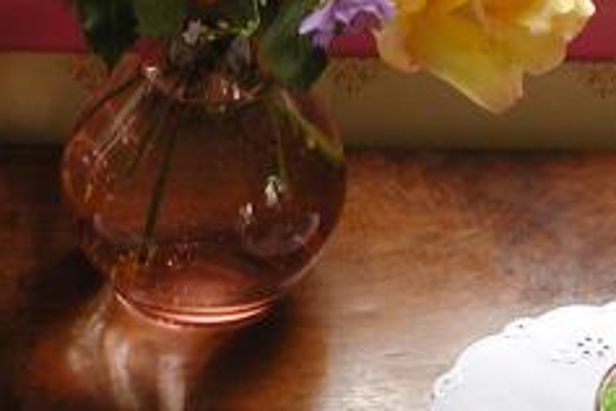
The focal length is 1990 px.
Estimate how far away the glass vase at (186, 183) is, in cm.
94.0
